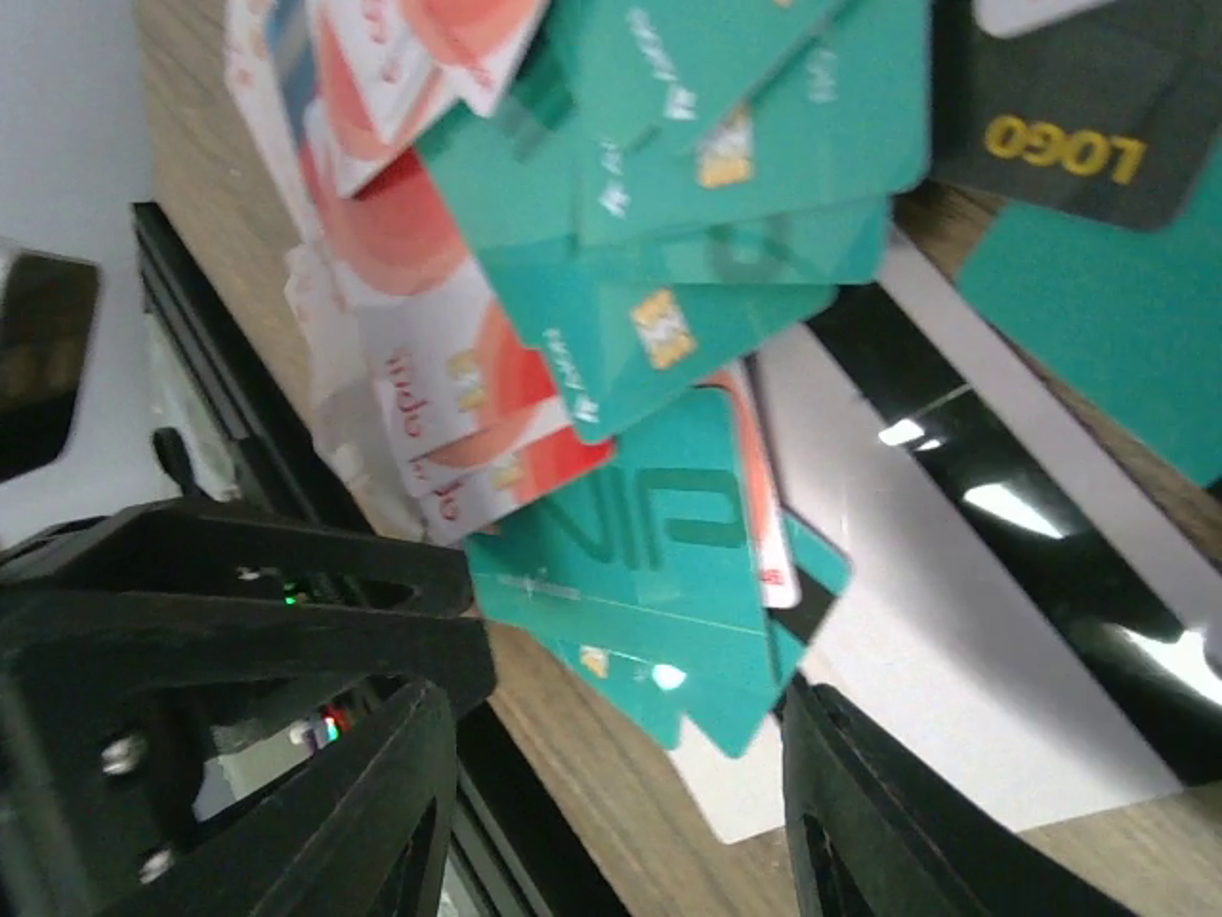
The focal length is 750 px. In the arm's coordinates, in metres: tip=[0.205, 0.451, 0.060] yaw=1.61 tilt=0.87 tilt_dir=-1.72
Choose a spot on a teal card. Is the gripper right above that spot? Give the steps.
Teal card: pixel (1110, 304)
Where the gripper would land: (806, 626)
Error right in the image ≈ 0.035 m
Error up in the image ≈ 0.054 m
Image right, in the arm's axes = (cos(yaw), sin(yaw)) = (cos(1.61), sin(1.61)) = (-0.039, 0.999)
Image up, in the arm's axes = (-sin(yaw), cos(yaw)) = (-0.999, -0.039)
Move = error right · image right + error up · image up = 0.035 · (-0.039, 0.999) + 0.054 · (-0.999, -0.039) = (-0.055, 0.033) m
Target = tip + move = (0.205, 0.451) + (-0.055, 0.033) = (0.150, 0.484) m
Distance to move = √((-0.055)² + 0.033²) = 0.064 m
Lined up (within 0.02 m)? 0.064 ≥ 0.02, so no
